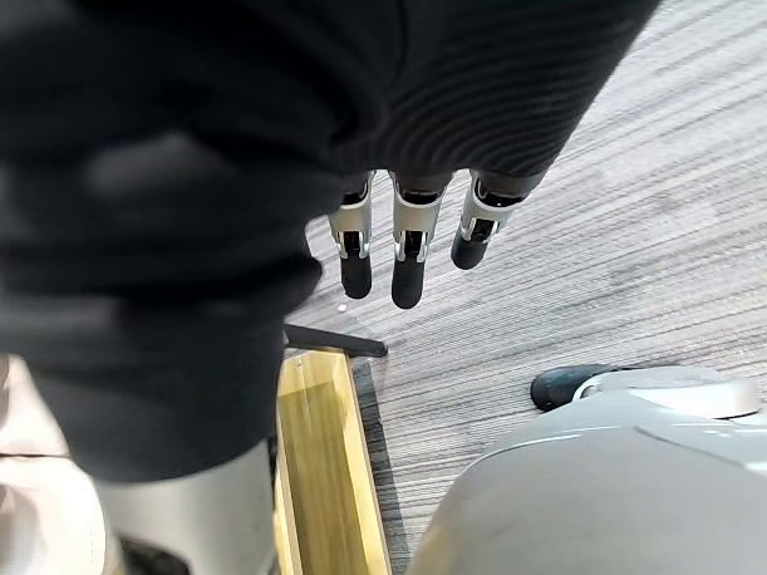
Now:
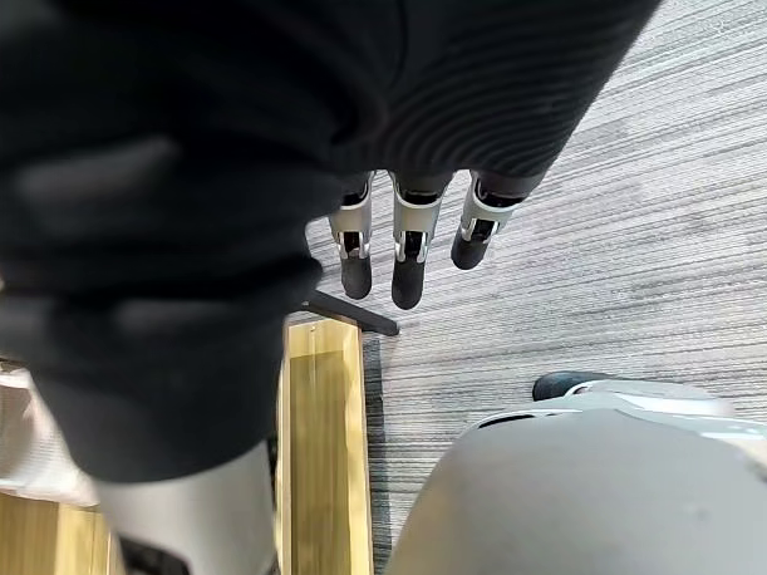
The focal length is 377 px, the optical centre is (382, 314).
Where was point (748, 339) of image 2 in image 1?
[734, 309]
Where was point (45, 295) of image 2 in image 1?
on the gripper
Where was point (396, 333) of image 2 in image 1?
[384, 353]
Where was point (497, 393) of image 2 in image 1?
[495, 399]
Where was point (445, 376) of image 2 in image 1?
[440, 389]
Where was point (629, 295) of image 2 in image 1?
[609, 282]
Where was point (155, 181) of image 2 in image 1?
on the gripper
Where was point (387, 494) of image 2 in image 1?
[400, 521]
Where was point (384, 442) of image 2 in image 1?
[390, 467]
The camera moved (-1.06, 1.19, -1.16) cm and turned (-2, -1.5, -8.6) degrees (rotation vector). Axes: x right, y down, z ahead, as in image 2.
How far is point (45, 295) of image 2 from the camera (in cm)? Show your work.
In image 1: it moves with the camera, so can't triangulate
Estimated depth ≈ 4.2 cm
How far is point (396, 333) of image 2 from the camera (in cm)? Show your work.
In image 1: (384, 353)
Lens distortion: small
Corrected for the turn = (384, 353) rotated by (2, 1.5, 8.6) degrees = (389, 340)
Shift in x = 389 − 396 = -7 px, too small to triangulate
Estimated depth ≈ 65.4 cm
